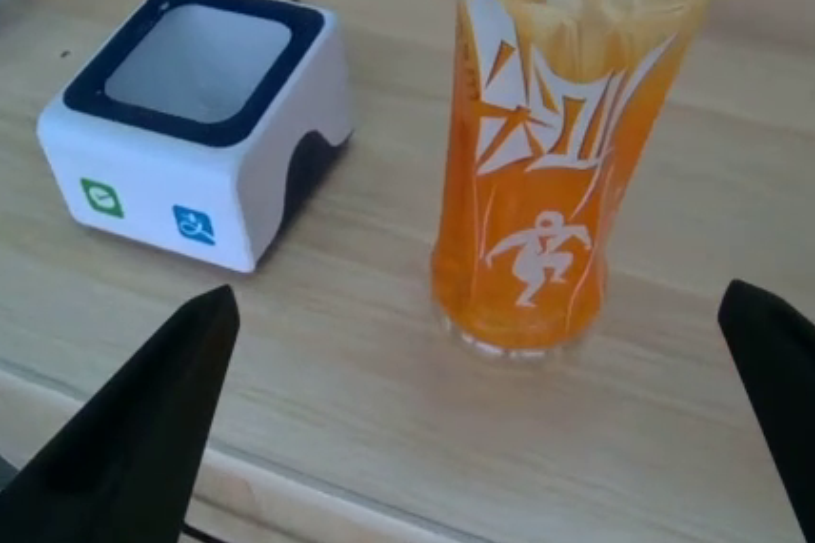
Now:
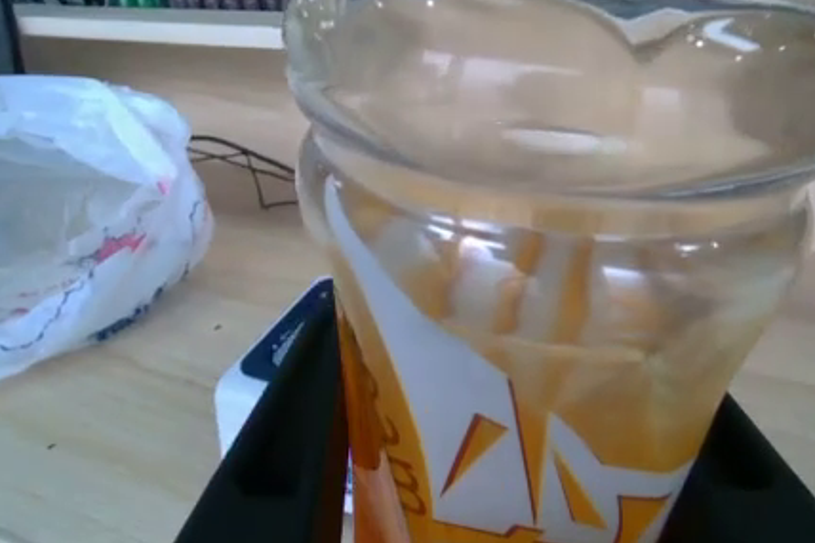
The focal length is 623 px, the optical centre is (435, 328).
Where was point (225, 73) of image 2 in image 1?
out of view
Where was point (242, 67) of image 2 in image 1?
out of view
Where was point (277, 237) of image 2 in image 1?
out of view
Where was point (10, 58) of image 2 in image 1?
out of view
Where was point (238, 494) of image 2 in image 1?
on the gripper
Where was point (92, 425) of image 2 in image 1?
out of view
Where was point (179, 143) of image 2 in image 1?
out of view
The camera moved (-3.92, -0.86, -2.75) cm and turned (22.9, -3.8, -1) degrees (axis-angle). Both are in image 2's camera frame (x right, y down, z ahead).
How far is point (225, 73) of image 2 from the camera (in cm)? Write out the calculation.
In image 1: out of view, so can't triangulate
Depth by eye ≈ 68.6 cm
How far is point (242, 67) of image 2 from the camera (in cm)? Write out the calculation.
In image 1: out of view, so can't triangulate
Depth by eye ≈ 67.1 cm
